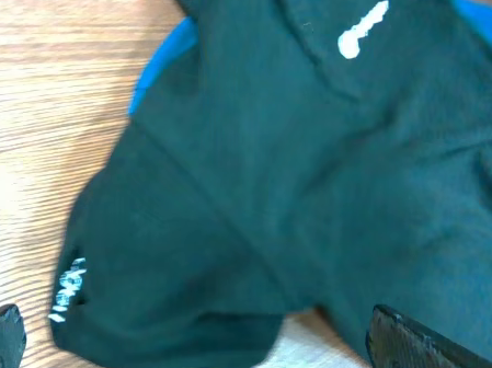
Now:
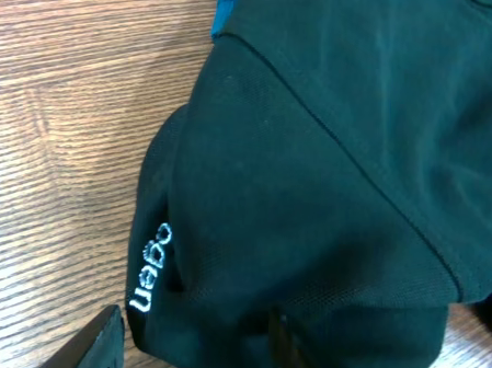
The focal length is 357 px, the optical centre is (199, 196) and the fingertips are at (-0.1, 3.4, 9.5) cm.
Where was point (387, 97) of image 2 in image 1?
[251, 166]
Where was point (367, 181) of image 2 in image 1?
[231, 229]
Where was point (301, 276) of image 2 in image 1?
[175, 295]
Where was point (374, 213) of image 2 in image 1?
[232, 250]
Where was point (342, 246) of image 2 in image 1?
[207, 274]
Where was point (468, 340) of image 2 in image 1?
[323, 344]
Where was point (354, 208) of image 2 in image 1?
[217, 247]
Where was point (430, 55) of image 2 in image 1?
[290, 135]
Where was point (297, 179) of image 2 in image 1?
[176, 227]
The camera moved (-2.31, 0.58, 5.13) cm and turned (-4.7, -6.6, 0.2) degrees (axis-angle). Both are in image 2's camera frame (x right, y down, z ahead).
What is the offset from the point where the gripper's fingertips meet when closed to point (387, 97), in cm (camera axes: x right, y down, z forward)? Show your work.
Match in image 1: (251, 166)
Lens distortion: small
Without the rotation = (251, 166) rotated by (4.7, 6.6, -0.2) degrees = (295, 135)
Shift in x = 295 - 387 = -92 px
Pixels from centre = 295 - 199 = 96 px
Depth = (focal length · move right - pixels from centre · move ahead) / shift = (357 · (-2.31) - 96 · 5.13) / (-92) = (-824.67 - 492.48) / (-92) = -1317.15 / (-92) = 14.3 cm
Right of the camera = (x - centre x) · depth / focal length = (387 - 199) · 14.3 / 357 = 7.5 cm
Down from the camera = (y - centre y) · depth / focal length = (97 - 196) · 14.3 / 357 = -4.0 cm
Offset = (right, down, depth) - fingertips = (7.5, -4.0, 14.3) - (-0.1, 3.4, 9.5) = (7.6, -7.4, 4.8) cm
Would the fingertips close on that exact spot? no
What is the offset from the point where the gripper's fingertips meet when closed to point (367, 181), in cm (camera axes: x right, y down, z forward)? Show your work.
Match in image 1: (231, 229)
Lens distortion: small
Without the rotation = (231, 229) rotated by (4.7, 6.6, -0.2) degrees = (273, 200)
Shift in x = 273 - 367 = -94 px
Pixels from centre = 273 - 199 = 74 px
Depth = (focal length · move right - pixels from centre · move ahead) / shift = (357 · (-2.31) - 74 · 5.13) / (-94) = (-824.67 - 379.62) / (-94) = -1204.29 / (-94) = 12.8 cm
Right of the camera = (x - centre x) · depth / focal length = (367 - 199) · 12.8 / 357 = 6.0 cm
Down from the camera = (y - centre y) · depth / focal length = (181 - 196) · 12.8 / 357 = -0.5 cm
Offset = (right, down, depth) - fingertips = (6.0, -0.5, 12.8) - (-0.1, 3.4, 9.5) = (6.1, -3.9, 3.3) cm
Would the fingertips close on that exact spot? no
